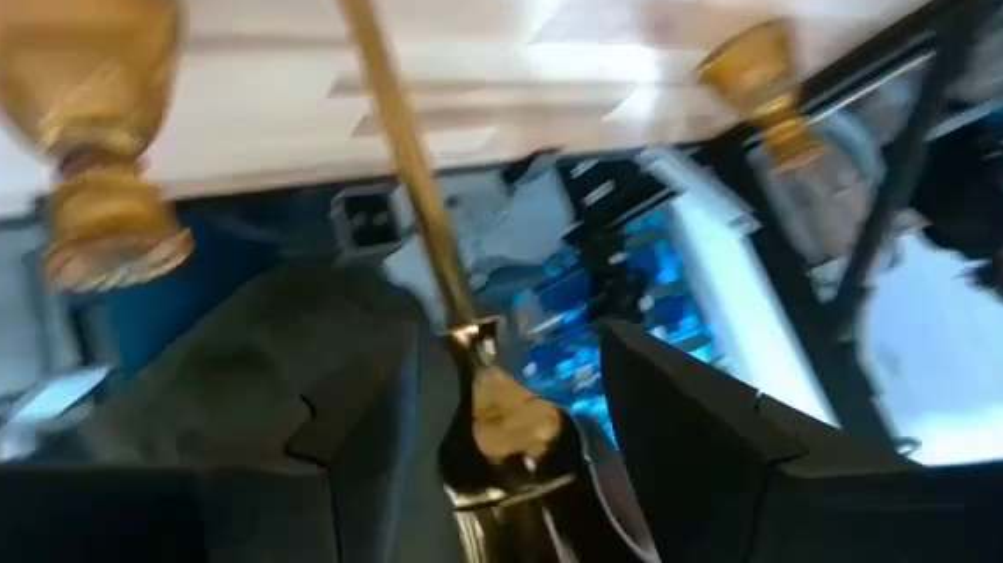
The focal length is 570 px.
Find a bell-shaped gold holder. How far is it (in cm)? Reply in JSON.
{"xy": [748, 69], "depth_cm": 40.0}
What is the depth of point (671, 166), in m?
0.584
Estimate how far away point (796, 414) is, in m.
0.069
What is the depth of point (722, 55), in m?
0.400
